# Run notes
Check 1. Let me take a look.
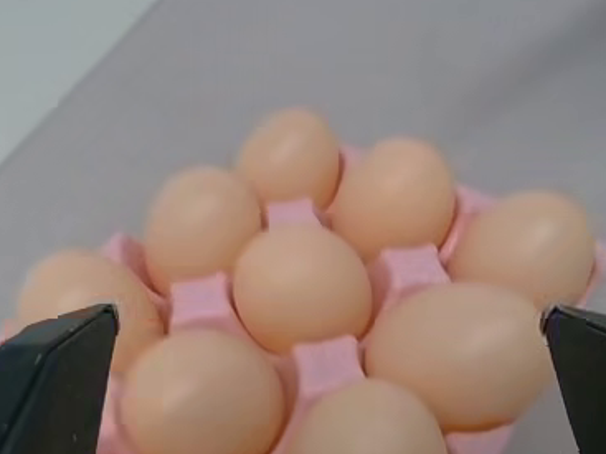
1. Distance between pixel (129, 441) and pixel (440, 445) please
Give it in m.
0.070
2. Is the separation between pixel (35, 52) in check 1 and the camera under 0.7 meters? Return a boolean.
True
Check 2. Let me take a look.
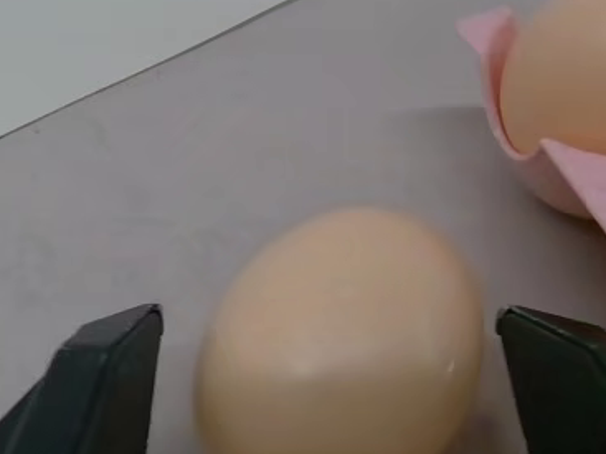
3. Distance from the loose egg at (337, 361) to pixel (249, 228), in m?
0.062
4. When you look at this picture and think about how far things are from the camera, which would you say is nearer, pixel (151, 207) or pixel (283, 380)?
pixel (283, 380)
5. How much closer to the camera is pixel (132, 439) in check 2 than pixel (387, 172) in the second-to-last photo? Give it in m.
0.132
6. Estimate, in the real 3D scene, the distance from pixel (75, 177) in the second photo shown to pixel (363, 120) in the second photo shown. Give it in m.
0.070
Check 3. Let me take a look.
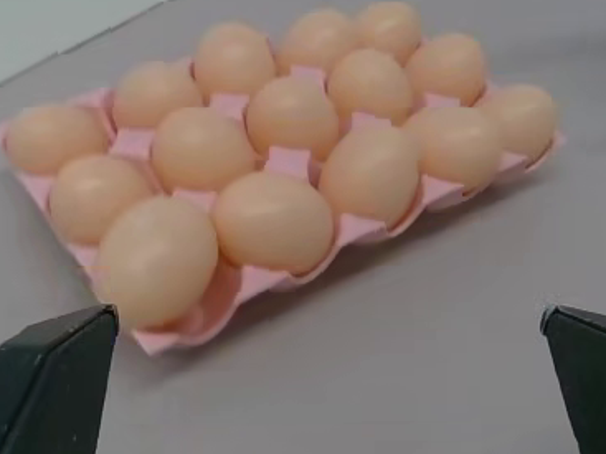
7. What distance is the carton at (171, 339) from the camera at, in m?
0.208
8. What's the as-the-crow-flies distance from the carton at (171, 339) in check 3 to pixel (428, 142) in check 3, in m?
0.133
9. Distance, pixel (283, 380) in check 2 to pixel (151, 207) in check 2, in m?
0.075
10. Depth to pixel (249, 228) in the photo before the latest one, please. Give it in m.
0.140
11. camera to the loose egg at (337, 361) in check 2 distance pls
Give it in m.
0.083
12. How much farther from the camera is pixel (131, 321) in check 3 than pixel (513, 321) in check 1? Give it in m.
0.049
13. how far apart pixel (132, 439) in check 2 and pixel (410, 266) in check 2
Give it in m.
0.045
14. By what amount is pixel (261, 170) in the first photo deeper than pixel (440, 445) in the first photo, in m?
0.085
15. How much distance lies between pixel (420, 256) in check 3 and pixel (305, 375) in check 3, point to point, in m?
0.083
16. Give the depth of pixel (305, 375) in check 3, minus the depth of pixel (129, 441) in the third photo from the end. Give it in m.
0.090
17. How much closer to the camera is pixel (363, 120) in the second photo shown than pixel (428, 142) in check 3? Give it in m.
0.110
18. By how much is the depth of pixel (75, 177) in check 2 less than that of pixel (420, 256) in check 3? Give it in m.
0.134
